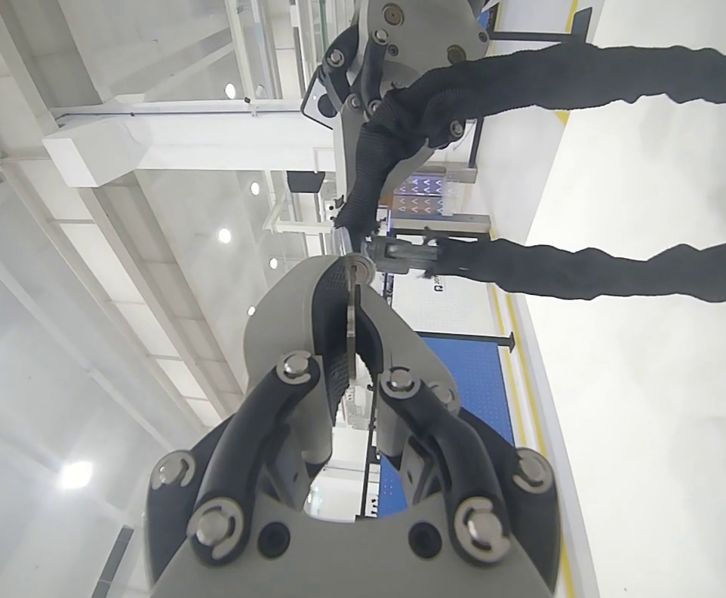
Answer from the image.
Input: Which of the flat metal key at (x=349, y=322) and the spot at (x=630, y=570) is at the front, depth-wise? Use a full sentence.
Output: Measured from the camera, the closer of the flat metal key at (x=349, y=322) and the spot at (x=630, y=570) is the flat metal key at (x=349, y=322).
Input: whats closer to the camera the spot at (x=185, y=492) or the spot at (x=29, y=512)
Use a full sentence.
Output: Of the spot at (x=185, y=492) and the spot at (x=29, y=512), the shallower in depth is the spot at (x=185, y=492).
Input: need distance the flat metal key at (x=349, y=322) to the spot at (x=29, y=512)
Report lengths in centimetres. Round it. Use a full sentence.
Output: The direct distance between the flat metal key at (x=349, y=322) and the spot at (x=29, y=512) works out to 469 cm.
